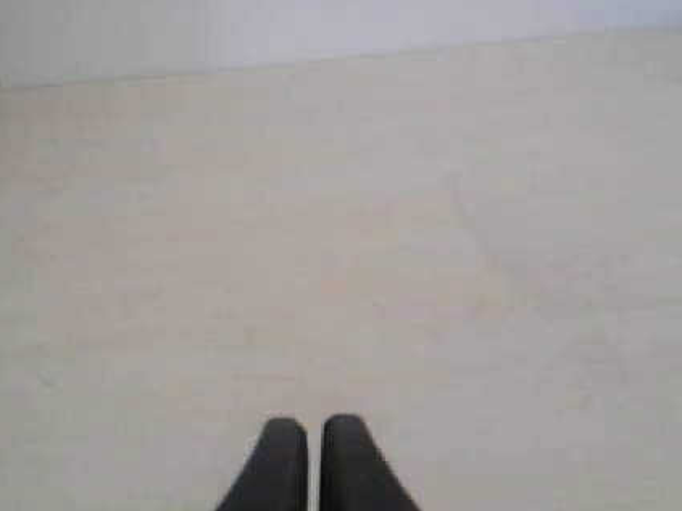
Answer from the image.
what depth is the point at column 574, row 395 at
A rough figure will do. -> approximately 0.36 meters
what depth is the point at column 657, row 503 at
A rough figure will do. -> approximately 0.31 meters
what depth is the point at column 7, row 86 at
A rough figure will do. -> approximately 0.68 meters
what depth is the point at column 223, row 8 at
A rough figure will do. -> approximately 0.66 meters
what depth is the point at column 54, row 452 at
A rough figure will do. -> approximately 0.35 meters
